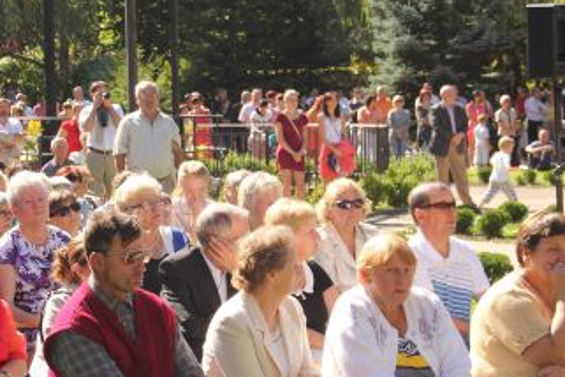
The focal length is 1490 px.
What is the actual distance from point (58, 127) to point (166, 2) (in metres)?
25.7

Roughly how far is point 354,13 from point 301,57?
4164 millimetres

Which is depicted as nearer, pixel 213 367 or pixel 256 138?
pixel 213 367

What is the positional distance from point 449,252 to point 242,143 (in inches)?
665

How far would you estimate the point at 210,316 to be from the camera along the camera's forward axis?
281 inches

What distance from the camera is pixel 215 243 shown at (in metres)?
7.03

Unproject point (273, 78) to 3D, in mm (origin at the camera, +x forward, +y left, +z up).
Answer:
(44396, 267, 3273)

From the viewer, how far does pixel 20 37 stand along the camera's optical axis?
101 feet

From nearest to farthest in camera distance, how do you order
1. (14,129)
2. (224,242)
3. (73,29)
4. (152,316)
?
(152,316), (224,242), (14,129), (73,29)

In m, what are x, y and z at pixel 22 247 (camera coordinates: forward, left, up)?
(7.78, 1.37, -0.31)

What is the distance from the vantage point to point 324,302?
760 cm

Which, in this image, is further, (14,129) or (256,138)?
(256,138)

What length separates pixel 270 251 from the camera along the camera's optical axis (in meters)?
6.05

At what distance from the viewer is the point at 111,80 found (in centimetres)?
3391

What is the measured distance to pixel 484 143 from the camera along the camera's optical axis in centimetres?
2705

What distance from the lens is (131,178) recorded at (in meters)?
7.98

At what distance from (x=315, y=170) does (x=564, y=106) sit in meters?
12.6

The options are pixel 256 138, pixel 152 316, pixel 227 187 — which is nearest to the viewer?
pixel 152 316

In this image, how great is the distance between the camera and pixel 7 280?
25.1 feet

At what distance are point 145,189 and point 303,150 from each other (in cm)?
1087

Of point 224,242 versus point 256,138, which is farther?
point 256,138

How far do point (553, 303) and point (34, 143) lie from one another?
16.8 m

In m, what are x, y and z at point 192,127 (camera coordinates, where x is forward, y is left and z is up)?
(23.39, 1.41, 0.96)
